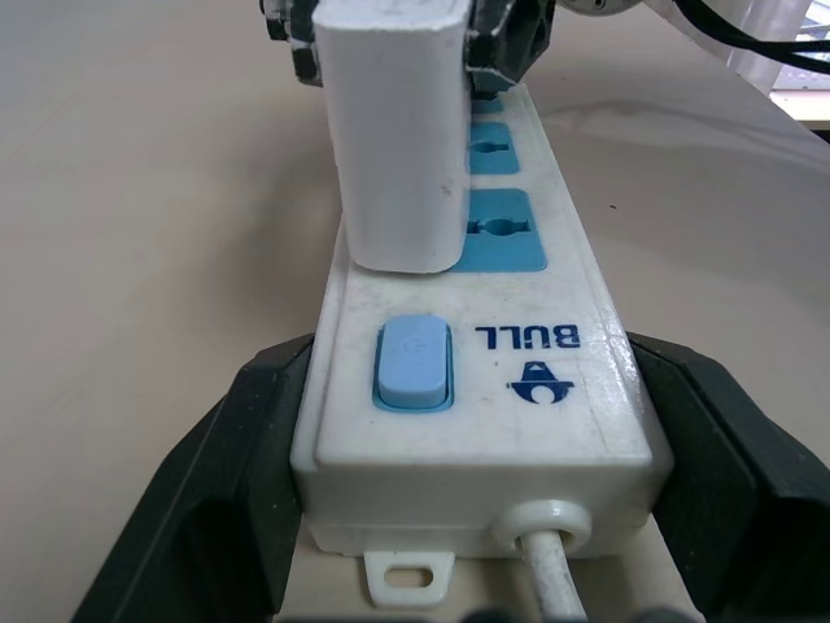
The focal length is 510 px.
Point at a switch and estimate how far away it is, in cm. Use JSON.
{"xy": [415, 362], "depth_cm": 8.3}
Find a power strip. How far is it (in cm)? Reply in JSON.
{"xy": [485, 390], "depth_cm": 8.2}
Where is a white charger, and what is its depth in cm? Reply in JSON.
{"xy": [396, 129], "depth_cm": 7.6}
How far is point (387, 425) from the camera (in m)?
0.08
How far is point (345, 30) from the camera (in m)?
0.07
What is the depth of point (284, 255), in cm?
15.7
